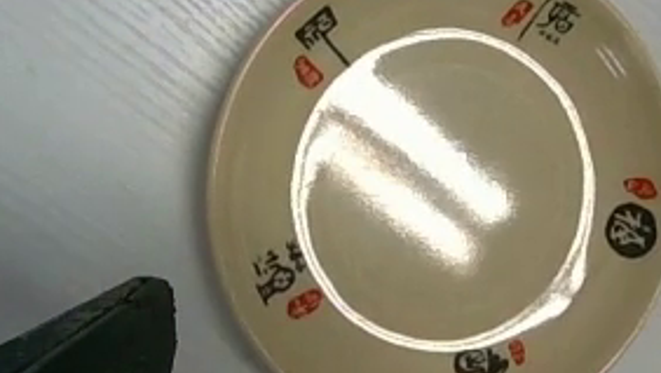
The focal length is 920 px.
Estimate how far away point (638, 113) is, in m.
0.300
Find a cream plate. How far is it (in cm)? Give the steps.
Pixel: (444, 165)
Edge pixels: (271, 365), (619, 17)
Apparent size = sqrt((619 - 271)^2 + (365 - 17)^2) = 492 px
Physical size: about 15.1 cm
Depth = focal length * physical size / apparent size = 920 * 15.1 / 492 = 28.2 cm
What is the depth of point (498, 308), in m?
0.295
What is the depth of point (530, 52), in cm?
29.0
